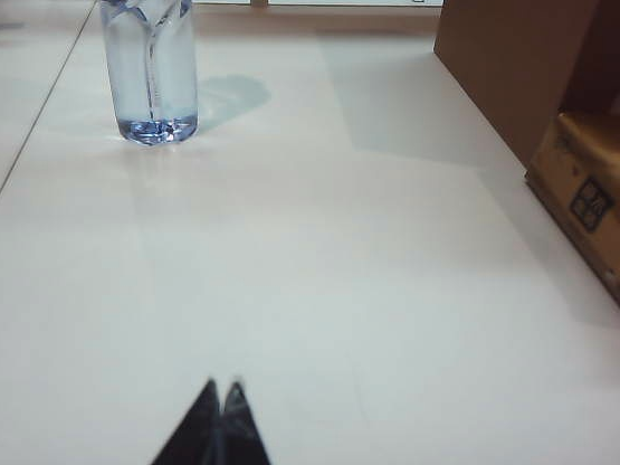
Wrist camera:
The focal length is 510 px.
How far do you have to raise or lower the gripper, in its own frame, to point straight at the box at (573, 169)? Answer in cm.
5.7 down
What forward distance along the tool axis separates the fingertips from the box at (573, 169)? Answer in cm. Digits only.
22.0
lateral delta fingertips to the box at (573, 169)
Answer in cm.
19.2 right
